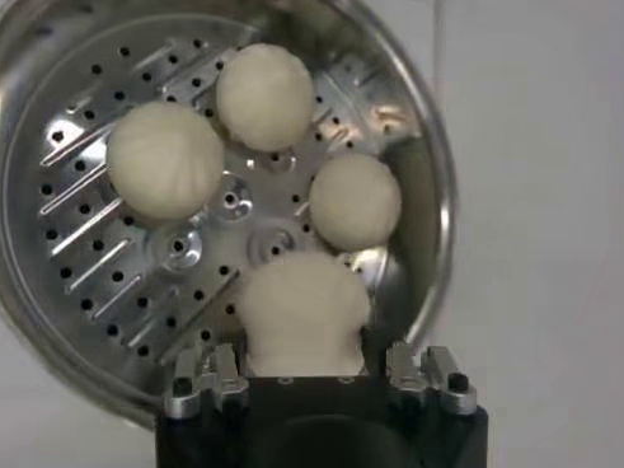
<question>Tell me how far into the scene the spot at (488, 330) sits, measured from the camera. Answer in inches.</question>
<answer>Roughly 19 inches.</answer>
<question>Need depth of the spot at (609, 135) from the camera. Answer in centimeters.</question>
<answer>Roughly 56 centimeters.</answer>
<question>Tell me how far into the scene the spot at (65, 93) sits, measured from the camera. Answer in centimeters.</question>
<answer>Roughly 27 centimeters.</answer>
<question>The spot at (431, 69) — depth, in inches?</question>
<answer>Roughly 25 inches.</answer>
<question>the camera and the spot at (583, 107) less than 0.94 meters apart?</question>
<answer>Yes.</answer>
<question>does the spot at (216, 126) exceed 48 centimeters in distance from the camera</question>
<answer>No.</answer>
